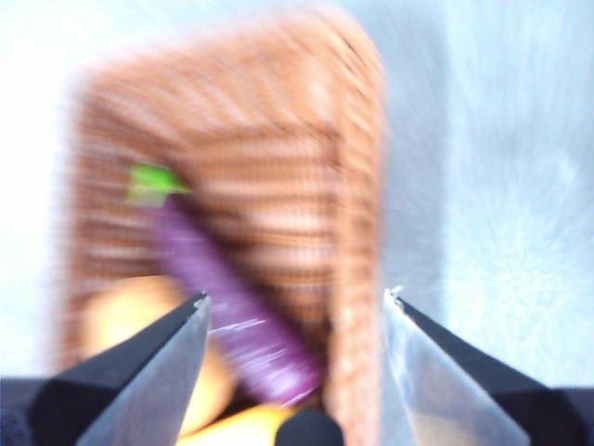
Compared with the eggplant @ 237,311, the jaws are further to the right in the image.
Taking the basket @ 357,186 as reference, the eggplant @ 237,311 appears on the left side in the photo.
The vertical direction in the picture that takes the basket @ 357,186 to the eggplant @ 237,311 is down.
